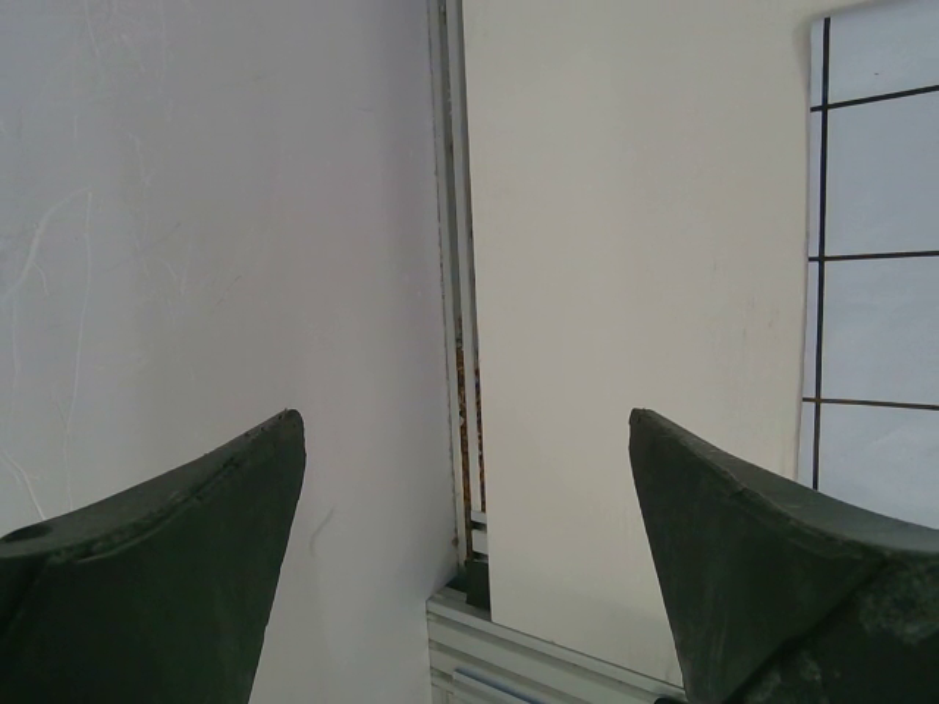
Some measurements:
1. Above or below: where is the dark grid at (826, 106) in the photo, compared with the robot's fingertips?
The dark grid at (826, 106) appears above the robot's fingertips in the photo.
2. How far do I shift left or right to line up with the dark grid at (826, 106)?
The arm's lateral step to align the jaws with the dark grid at (826, 106) is 19.8 centimetres to the right.
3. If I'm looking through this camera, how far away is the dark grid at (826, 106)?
In camera coordinates, the dark grid at (826, 106) has a depth of 31.2 centimetres.
